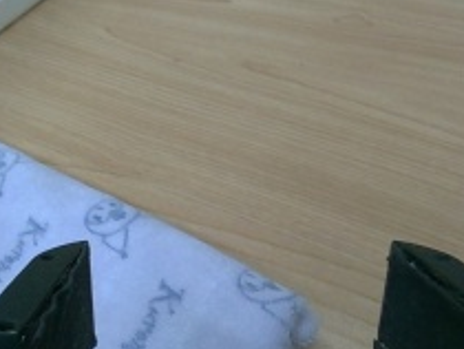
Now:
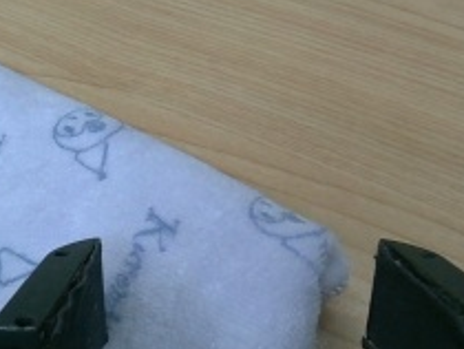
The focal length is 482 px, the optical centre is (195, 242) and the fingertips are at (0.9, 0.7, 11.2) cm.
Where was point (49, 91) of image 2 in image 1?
[80, 185]
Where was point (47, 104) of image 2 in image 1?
[79, 197]
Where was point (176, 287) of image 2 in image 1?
[182, 341]
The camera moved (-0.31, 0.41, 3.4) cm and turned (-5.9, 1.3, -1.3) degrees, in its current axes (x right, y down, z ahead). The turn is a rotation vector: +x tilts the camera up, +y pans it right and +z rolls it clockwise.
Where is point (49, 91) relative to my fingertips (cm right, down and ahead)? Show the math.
Same point in image 1: (80, 185)
Lens distortion: small
Without the rotation = (80, 185) rotated by (5.9, -1.3, 1.3) degrees = (68, 131)
Parallax in y = 131 - 91 = 40 px
Pixels from centre = 131 - 242 = -111 px
Depth = (focal length · move down - pixels from centre · move ahead) / parallax = (482 · 0.41 - (-111) · 3.4) / 40 = (197.62 - (-377.4)) / 40 = 575.02 / 40 = 14.4 cm
Right of the camera = (x - centre x) · depth / focal length = (49 - 195) · 14.4 / 482 = -4.4 cm
Down from the camera = (y - centre y) · depth / focal length = (91 - 242) · 14.4 / 482 = -4.5 cm
Offset = (right, down, depth) - fingertips = (-4.4, -4.5, 14.4) - (0.9, 0.7, 11.2) = (-5.3, -5.2, 3.2) cm
Would closing now pinch that exact spot? no
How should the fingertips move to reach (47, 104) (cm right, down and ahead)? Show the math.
Same point in image 1: (79, 197)
Lens distortion: small
Without the rotation = (79, 197) rotated by (5.9, -1.3, 1.3) degrees = (67, 143)
Parallax in y = 143 - 104 = 39 px
Pixels from centre = 143 - 242 = -99 px
Depth = (focal length · move down - pixels from centre · move ahead) / parallax = (482 · 0.41 - (-99) · 3.4) / 39 = (197.62 - (-336.6)) / 39 = 534.22 / 39 = 13.7 cm
Right of the camera = (x - centre x) · depth / focal length = (47 - 195) · 13.7 / 482 = -4.2 cm
Down from the camera = (y - centre y) · depth / focal length = (104 - 242) · 13.7 / 482 = -3.9 cm
Offset = (right, down, depth) - fingertips = (-4.2, -3.9, 13.7) - (0.9, 0.7, 11.2) = (-5.1, -4.6, 2.5) cm
Would closing now pinch that exact spot? no
